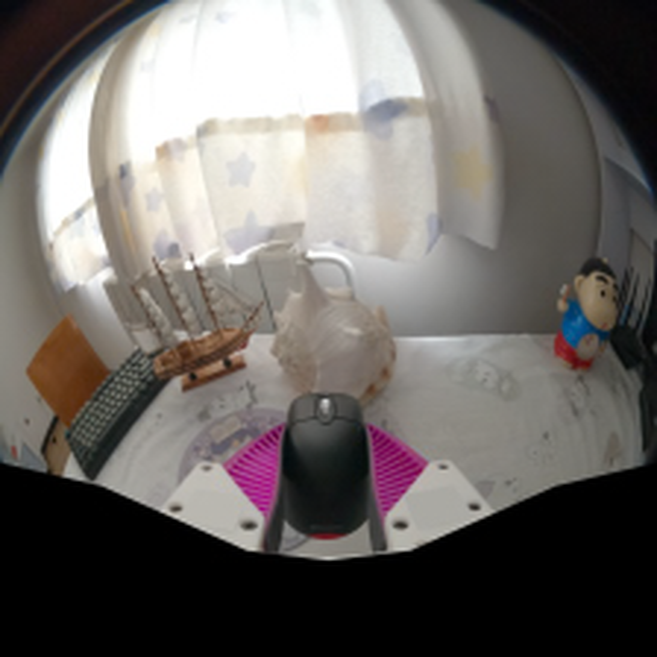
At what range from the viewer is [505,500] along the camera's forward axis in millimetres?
202

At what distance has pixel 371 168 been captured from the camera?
16.25 inches

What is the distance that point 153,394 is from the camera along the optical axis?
0.382 metres

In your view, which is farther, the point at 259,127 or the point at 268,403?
the point at 259,127

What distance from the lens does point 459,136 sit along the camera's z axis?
0.377 metres

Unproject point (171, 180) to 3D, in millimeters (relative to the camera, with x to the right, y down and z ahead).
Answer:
(-389, -364, 463)

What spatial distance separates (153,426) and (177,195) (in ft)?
1.740

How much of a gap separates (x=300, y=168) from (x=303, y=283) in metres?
0.371

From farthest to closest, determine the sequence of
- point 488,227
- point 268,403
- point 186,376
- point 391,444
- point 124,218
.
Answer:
point 124,218
point 488,227
point 186,376
point 268,403
point 391,444

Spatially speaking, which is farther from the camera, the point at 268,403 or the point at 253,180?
the point at 253,180

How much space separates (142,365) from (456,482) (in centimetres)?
53.6

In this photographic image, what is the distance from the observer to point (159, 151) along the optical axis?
1.337ft

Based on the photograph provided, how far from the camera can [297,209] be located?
1.927 ft

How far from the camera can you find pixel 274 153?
490 millimetres

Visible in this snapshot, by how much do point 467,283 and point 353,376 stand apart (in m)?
0.509

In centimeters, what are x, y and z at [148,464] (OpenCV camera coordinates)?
(-28.1, 21.4, 27.6)

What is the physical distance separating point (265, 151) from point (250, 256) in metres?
0.266

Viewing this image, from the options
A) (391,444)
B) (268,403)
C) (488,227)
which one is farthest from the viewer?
(488,227)

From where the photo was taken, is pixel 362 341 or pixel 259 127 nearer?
pixel 362 341

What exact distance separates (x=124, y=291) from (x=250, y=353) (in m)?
0.667

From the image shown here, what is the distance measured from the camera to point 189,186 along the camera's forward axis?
500mm

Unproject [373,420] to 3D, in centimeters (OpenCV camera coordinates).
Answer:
(6.3, 13.1, 34.0)

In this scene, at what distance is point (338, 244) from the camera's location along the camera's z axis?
55.3 centimetres
